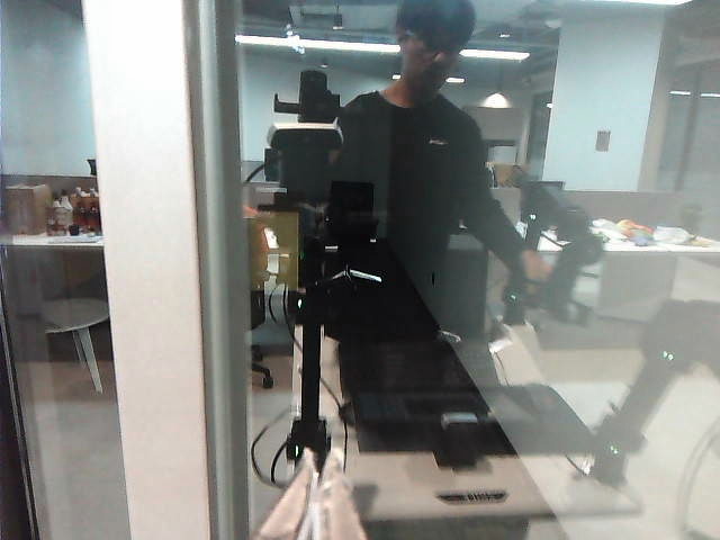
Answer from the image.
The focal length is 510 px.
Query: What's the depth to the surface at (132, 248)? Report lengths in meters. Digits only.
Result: 0.201
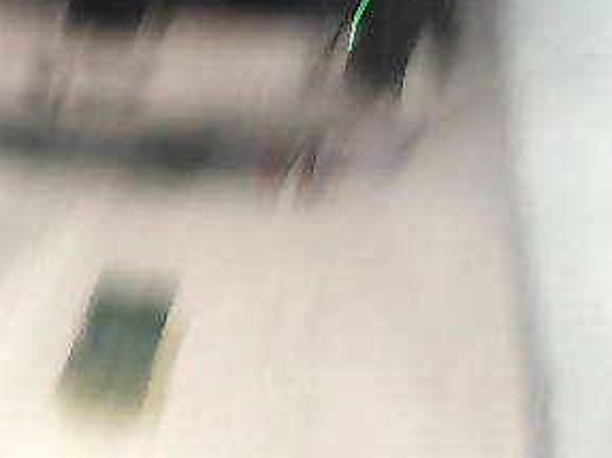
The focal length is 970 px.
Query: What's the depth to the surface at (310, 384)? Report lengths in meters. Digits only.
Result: 0.787
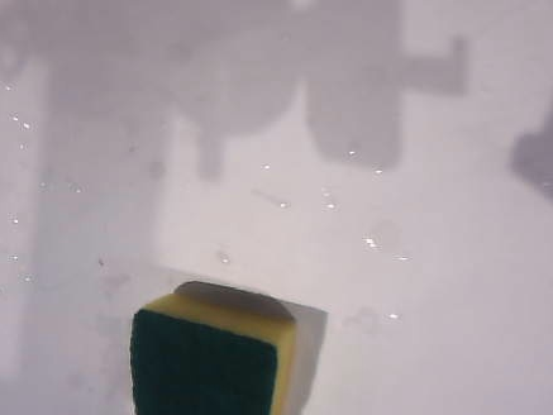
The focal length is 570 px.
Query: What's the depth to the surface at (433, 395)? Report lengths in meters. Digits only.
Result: 0.242
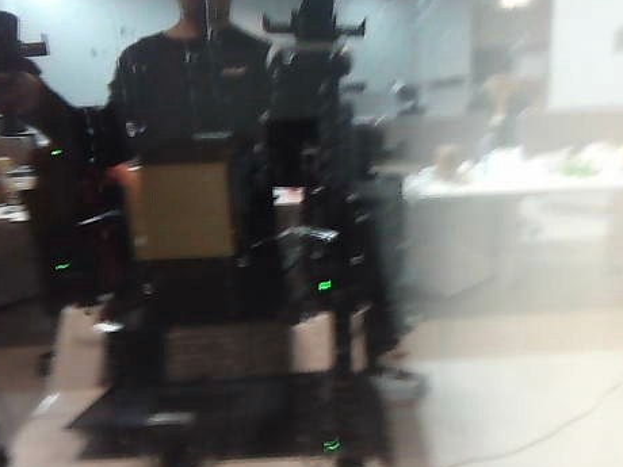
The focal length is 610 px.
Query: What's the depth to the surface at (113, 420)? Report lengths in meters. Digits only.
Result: 1.202
